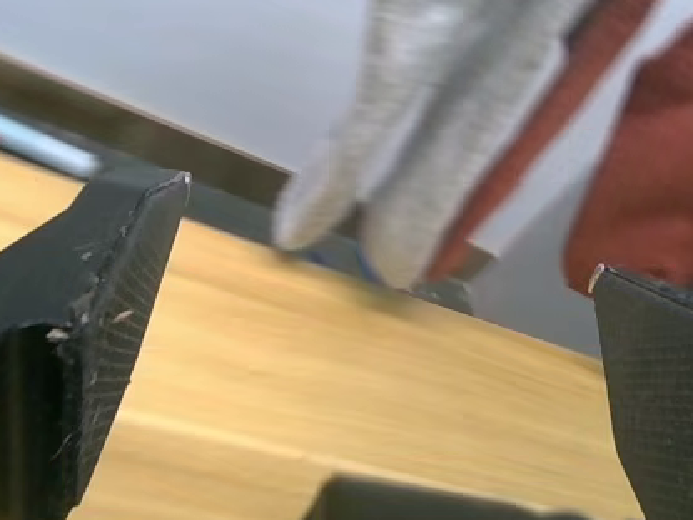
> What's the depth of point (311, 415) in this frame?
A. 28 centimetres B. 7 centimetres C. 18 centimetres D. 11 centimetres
A
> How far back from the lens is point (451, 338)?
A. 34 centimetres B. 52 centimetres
A
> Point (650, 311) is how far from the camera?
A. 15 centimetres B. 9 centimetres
B
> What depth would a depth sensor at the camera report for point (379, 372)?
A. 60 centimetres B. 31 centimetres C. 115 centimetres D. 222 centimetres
B
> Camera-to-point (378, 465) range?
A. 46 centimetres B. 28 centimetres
B
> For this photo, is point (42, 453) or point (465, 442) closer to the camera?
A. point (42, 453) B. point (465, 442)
A
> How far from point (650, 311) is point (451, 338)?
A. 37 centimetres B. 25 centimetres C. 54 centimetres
B
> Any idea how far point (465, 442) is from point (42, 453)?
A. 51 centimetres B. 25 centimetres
B
